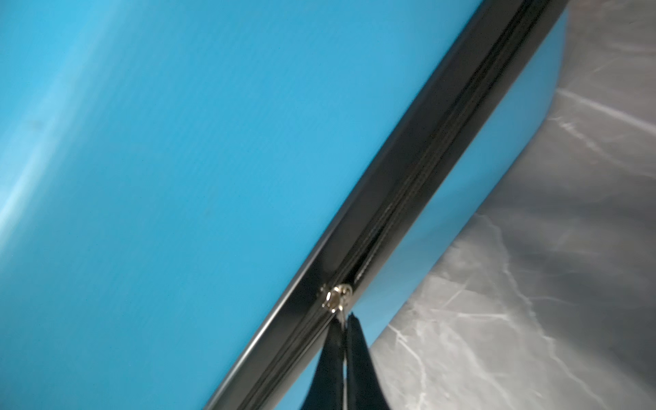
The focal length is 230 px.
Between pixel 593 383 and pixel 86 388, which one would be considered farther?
pixel 593 383

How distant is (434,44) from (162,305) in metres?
0.099

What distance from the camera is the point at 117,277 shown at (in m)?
0.052

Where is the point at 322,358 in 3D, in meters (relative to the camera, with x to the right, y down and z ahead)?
(-0.007, 0.048, 0.074)

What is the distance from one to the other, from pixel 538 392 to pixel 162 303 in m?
0.181

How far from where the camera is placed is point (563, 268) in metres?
0.132

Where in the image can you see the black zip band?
(426, 159)

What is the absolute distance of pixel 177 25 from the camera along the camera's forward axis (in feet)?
0.133

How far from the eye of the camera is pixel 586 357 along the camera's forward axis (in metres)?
0.117

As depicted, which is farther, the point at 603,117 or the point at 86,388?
the point at 603,117

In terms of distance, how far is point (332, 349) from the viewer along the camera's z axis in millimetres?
78

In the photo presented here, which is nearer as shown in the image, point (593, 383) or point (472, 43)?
point (472, 43)

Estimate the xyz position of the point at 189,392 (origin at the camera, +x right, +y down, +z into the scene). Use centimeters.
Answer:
(-5.3, 6.3, 7.9)

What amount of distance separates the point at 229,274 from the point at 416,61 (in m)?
0.078

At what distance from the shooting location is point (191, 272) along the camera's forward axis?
6.1 centimetres

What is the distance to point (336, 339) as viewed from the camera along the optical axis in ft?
0.274

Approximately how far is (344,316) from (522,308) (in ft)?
0.395

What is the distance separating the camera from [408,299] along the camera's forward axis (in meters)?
0.186
